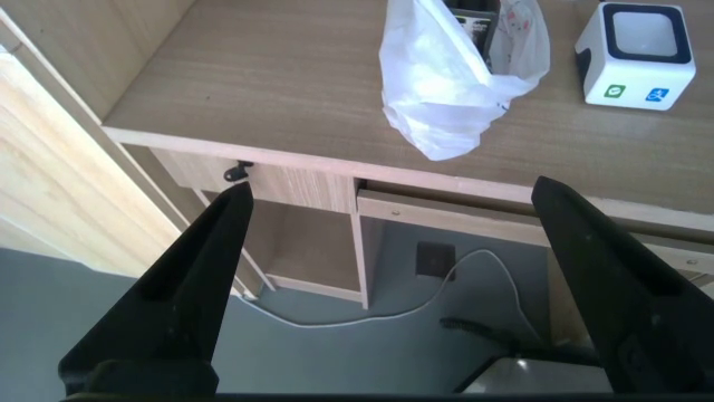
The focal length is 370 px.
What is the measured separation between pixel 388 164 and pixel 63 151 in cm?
46.3

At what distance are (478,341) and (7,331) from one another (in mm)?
1425

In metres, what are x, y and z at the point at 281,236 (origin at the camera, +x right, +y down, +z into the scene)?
(-0.214, 0.080, 1.044)

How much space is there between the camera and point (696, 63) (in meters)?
0.496

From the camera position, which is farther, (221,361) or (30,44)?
(221,361)

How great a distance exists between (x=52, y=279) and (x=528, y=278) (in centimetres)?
154.4

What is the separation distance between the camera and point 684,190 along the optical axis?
1.273ft

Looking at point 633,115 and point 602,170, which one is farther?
point 633,115

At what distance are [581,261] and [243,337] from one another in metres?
1.063

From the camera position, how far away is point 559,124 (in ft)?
1.451

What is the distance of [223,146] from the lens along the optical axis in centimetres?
44.4

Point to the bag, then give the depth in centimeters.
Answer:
[457,78], 32.2 centimeters

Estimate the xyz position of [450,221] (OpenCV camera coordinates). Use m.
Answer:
(0.139, 0.019, 0.533)

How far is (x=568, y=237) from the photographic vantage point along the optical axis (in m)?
0.107

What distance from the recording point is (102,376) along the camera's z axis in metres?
0.063

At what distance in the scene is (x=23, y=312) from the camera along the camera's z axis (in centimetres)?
114.6

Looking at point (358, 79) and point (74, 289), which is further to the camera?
point (74, 289)

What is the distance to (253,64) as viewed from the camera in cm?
51.3
